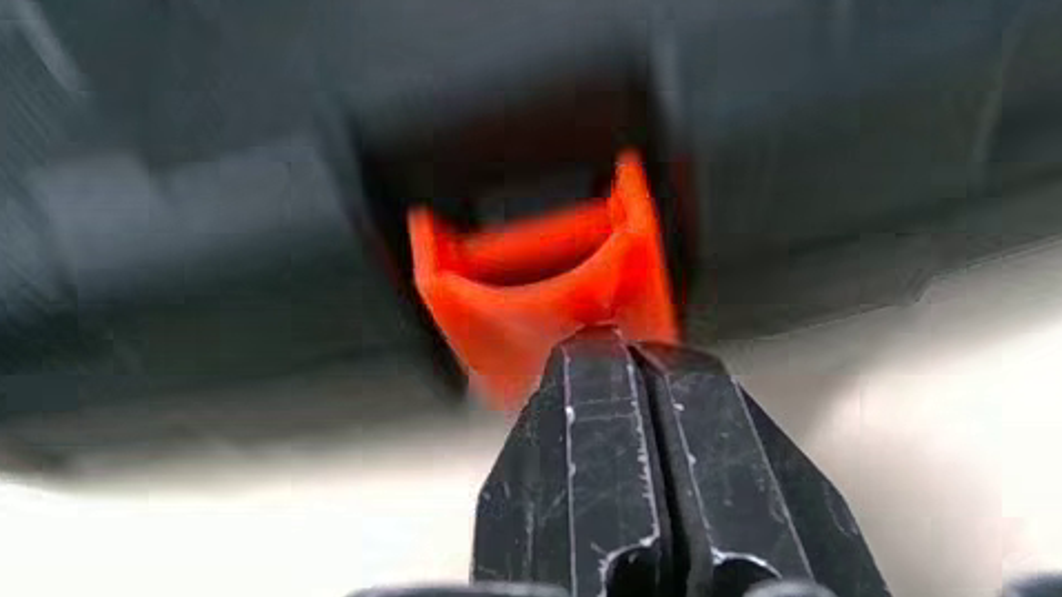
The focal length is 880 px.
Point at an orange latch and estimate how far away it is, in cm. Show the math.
Position in the image: (514, 289)
Opposite edges: (432, 317), (663, 254)
Size in pixels = √((663 - 432)² + (317 - 254)²) = 239 px
Physical size ≈ 2.6 cm
Depth = focal length × physical size / size in pixels = 880 × 2.6 / 239 = 9.6 cm
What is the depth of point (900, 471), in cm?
12.2
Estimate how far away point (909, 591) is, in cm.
11.5
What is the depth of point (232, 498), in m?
0.139
